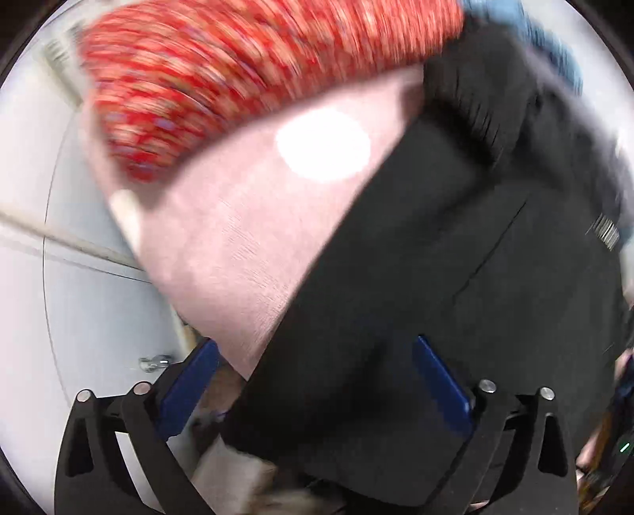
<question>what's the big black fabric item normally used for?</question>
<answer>wearing as clothing</answer>
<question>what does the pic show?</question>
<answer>A two-fingered gripper with blue pads is over a large black garment, with pink polka-dot fabric and a red patterned textile beside it.</answer>
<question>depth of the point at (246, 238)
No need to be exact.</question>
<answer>19 cm.</answer>
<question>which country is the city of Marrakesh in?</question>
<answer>Marrakesh is in Morocco.</answer>
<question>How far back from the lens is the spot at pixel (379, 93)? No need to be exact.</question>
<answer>21 cm.</answer>
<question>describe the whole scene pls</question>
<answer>A wrist-camera view looks down on a pile of fabric, with a big black garment on the right and pink fabric with white dots on the left. A bunched red patterned textile lies across the top, and some light blue fabric shows at the top right. Smooth white panels are on the left, and black gripper fingers with blue pads come in from the bottom.</answer>
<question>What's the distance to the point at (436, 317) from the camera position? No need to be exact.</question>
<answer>17 cm.</answer>
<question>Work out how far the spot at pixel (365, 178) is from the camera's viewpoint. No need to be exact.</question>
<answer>20 cm.</answer>
